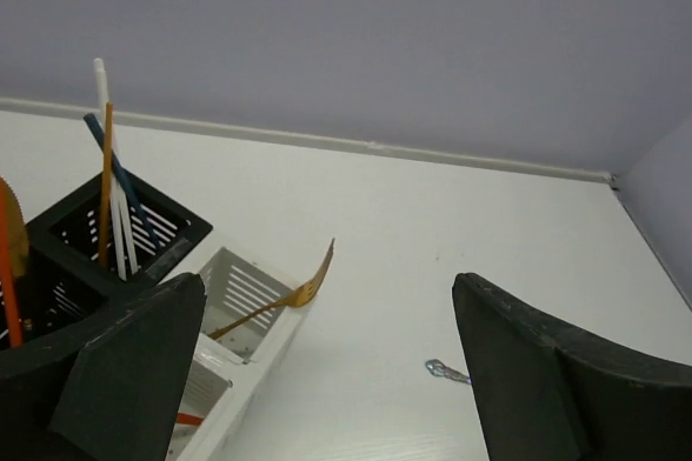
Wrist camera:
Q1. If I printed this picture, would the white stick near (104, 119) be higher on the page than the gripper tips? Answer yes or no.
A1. Yes.

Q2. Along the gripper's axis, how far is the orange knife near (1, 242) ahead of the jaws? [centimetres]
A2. The orange knife near (1, 242): 10.9 centimetres.

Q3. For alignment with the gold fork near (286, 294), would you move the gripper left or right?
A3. Left for the gold fork near (286, 294).

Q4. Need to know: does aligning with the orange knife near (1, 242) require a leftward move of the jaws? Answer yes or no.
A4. yes

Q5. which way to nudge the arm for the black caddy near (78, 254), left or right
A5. Should be left.

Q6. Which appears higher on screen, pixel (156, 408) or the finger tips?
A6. In the picture, the finger tips appear higher than pixel (156, 408).

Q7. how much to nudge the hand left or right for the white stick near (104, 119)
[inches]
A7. I'd say 7.2 inches left.

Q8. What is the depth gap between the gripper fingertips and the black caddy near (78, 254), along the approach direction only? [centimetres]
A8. Approximately 12.0 centimetres.

